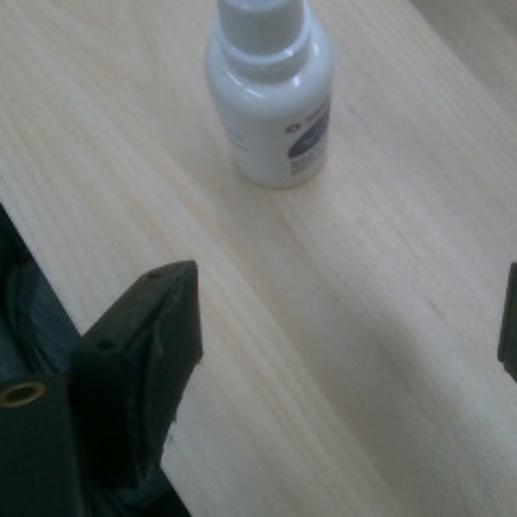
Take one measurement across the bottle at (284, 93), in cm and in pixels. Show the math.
Physical span ≈ 2.7 cm
Edge pixels: (212, 93), (330, 93)
Apparent span = 330 - 212 = 118 px
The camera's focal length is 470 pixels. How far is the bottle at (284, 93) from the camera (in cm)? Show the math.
Distance from the camera = focal length × physical span / apparent span = 470 × 2.7 / 118 = 10.8 cm
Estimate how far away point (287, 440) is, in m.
0.14
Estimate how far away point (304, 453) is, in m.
0.14
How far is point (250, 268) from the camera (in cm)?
14.7
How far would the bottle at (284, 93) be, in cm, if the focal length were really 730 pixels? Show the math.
Distance from the camera = focal length × physical span / apparent span = 730 × 2.7 / 118 = 16.7 cm
